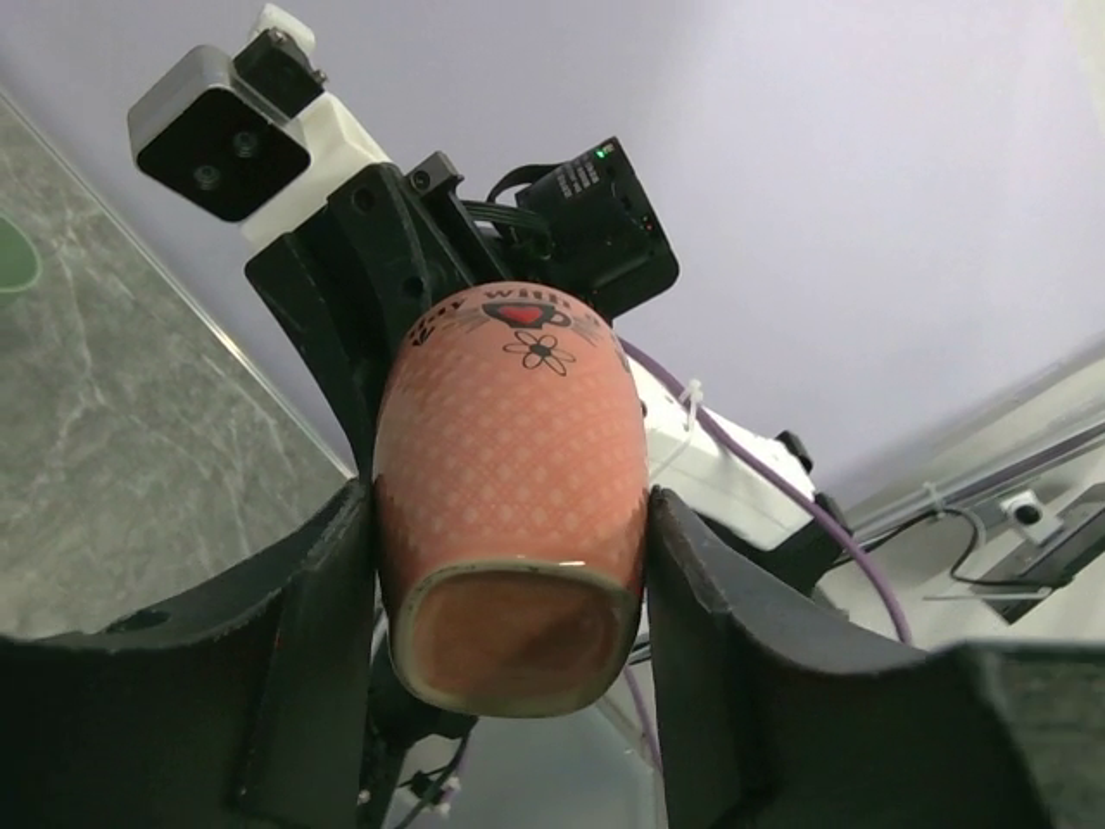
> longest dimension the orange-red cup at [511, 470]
96 mm
